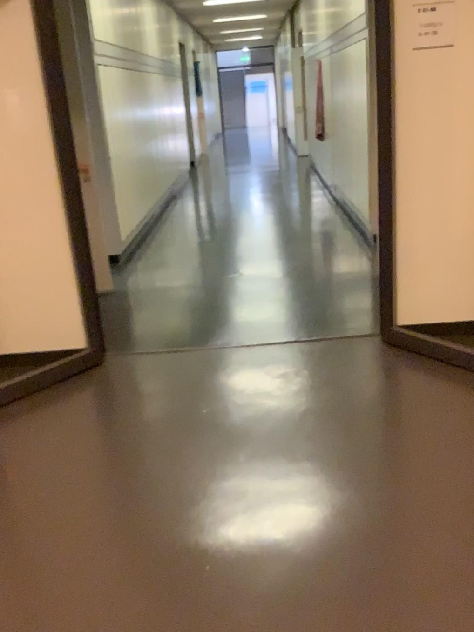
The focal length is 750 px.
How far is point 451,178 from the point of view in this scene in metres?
4.10

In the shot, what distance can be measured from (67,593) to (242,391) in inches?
65.7

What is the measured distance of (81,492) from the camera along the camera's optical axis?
9.64ft

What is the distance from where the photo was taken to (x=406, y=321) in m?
4.40

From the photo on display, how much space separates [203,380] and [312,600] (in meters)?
1.91

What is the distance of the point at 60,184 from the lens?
162 inches

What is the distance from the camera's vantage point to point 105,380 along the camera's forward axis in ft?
13.4

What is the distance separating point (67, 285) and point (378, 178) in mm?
1848

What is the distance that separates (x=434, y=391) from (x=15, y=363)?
2376mm

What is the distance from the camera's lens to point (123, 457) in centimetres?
320

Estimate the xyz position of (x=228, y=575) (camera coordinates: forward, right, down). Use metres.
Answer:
(2.35, -0.03, 0.82)

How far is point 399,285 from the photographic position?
429 centimetres

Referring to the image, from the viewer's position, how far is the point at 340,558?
239 centimetres

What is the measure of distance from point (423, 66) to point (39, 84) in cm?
201

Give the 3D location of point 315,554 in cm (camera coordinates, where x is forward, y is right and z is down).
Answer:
(242, 26, 78)

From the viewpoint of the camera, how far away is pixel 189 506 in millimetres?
2782

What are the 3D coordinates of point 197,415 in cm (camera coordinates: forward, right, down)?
(358, -19, 48)
